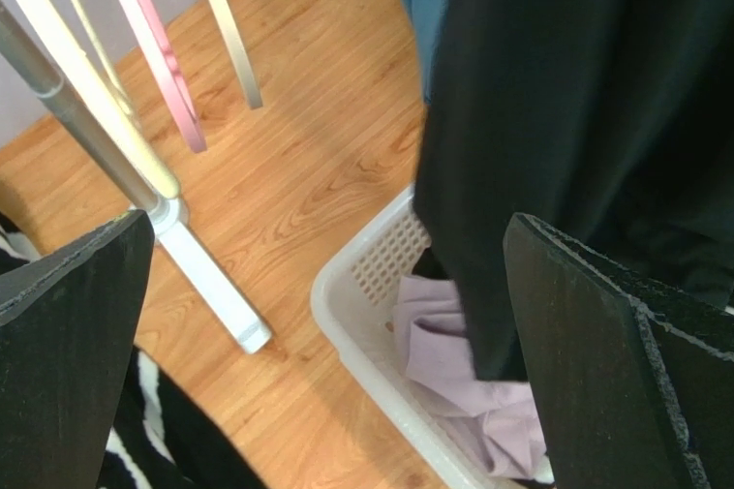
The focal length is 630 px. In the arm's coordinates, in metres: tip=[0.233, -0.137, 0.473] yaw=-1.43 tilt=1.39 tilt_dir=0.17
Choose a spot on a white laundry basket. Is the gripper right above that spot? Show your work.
White laundry basket: at (363, 272)
Where the gripper would land: (419, 418)
Gap right in the image: about -0.042 m
Gap up in the image: about 0.122 m
Image right, in the arm's axes = (cos(yaw), sin(yaw)) = (cos(-1.43), sin(-1.43)) = (0.140, -0.990)
Image up, in the arm's axes = (-sin(yaw), cos(yaw)) = (0.990, 0.140)
Move = gap right * image right + gap up * image up = -0.042 * (0.140, -0.990) + 0.122 * (0.990, 0.140) = (0.115, 0.059) m
Goal = tip + move = (0.233, -0.137) + (0.115, 0.059) = (0.348, -0.078) m
Distance to move = sqrt(0.115^2 + 0.059^2) = 0.129 m
Lined up (within 0.02 m)? 0.129 >= 0.02, so no
